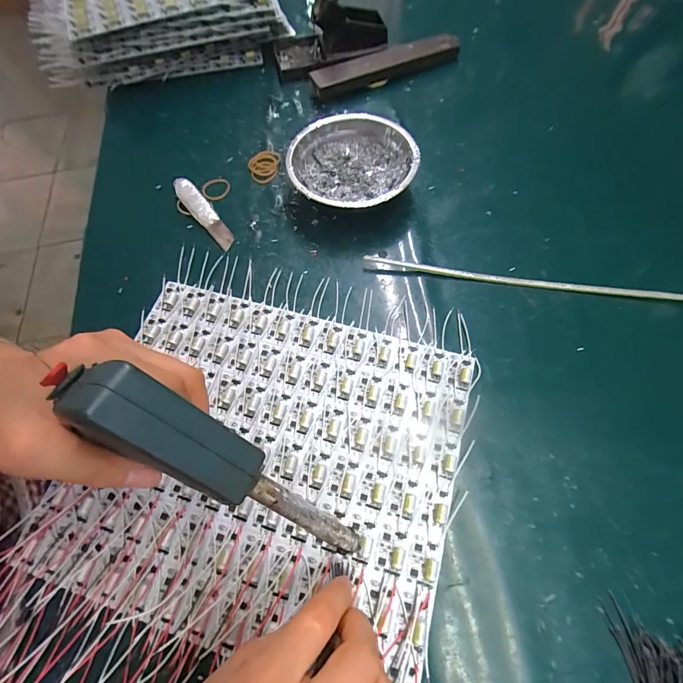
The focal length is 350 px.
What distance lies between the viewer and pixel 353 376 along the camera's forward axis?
292mm

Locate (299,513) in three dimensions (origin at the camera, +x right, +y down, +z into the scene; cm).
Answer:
(-2.2, 9.1, 18.7)

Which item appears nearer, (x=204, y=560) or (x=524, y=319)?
(x=204, y=560)

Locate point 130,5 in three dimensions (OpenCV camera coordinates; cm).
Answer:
(-31.5, -49.9, 52.3)

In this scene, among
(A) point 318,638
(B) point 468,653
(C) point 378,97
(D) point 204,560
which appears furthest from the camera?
(C) point 378,97

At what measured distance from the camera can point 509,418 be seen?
0.274 metres

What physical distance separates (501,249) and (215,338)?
278 millimetres

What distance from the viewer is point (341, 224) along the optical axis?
363 millimetres

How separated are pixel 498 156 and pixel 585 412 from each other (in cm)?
27.9

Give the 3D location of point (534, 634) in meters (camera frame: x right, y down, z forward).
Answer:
(0.122, 0.185, 0.222)

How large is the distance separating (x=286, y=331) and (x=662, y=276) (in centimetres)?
33.4

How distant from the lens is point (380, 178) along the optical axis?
373 mm

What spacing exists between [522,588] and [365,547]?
0.349 ft

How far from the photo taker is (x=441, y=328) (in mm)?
306

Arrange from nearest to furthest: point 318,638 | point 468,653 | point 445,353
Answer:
point 318,638, point 468,653, point 445,353

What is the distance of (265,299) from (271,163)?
6.96 inches

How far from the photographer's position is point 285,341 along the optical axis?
30.8 cm

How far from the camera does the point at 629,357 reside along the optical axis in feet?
0.933

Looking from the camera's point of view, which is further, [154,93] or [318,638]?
[154,93]

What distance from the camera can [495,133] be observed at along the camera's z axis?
39.6 cm

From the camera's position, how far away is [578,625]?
22.3 cm

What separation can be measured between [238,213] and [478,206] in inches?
9.82
